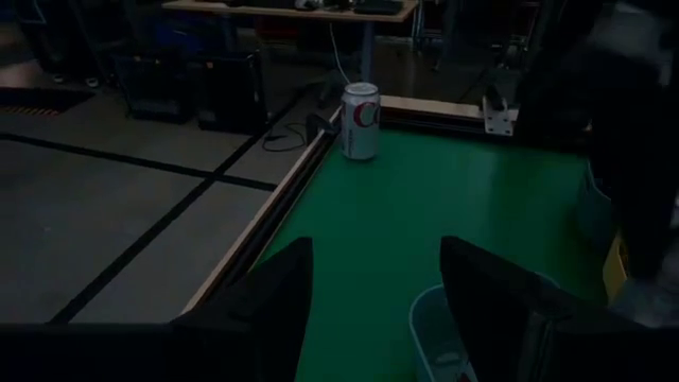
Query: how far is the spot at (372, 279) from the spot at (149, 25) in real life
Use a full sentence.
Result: The 3D distance between the spot at (149, 25) and the spot at (372, 279) comes to 128.6 inches.
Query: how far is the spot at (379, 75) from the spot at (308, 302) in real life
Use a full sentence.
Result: The 3D distance between the spot at (308, 302) and the spot at (379, 75) comes to 135.3 inches.
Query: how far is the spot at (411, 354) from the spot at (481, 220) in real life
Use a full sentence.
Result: The 3D distance between the spot at (481, 220) and the spot at (411, 354) comes to 9.2 inches.
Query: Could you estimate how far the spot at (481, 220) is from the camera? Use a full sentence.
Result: The spot at (481, 220) is at a depth of 18.9 inches.
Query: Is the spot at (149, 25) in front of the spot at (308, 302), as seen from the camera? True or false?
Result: false
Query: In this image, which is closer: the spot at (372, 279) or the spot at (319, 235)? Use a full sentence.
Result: In the comparison between the spot at (372, 279) and the spot at (319, 235), the closer to the camera is the spot at (372, 279).
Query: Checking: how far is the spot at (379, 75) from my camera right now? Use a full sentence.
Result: From the lens, the spot at (379, 75) is about 130.1 inches away.
